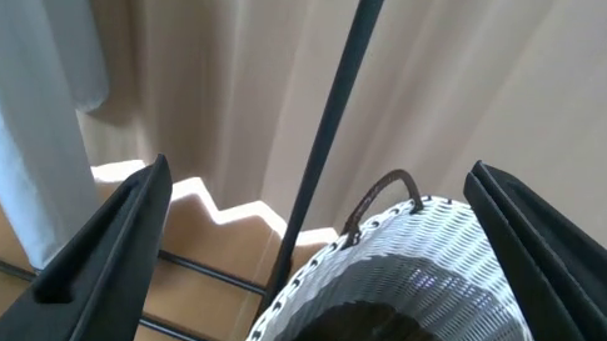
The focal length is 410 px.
pixel (143, 151) observed depth: 40.6 inches
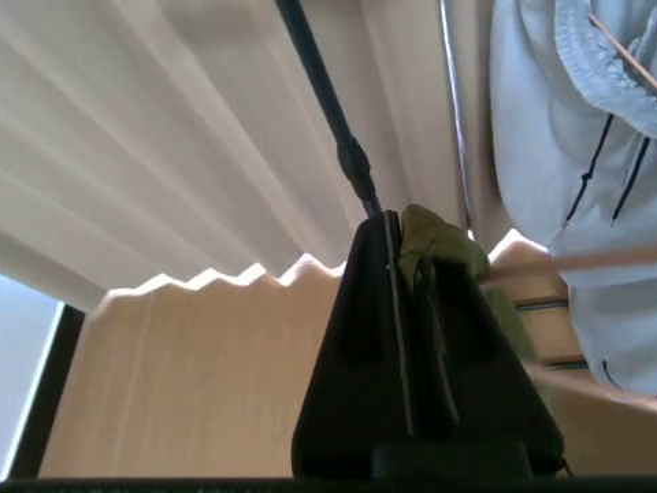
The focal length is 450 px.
pixel (333, 33) observed depth: 28.3 inches
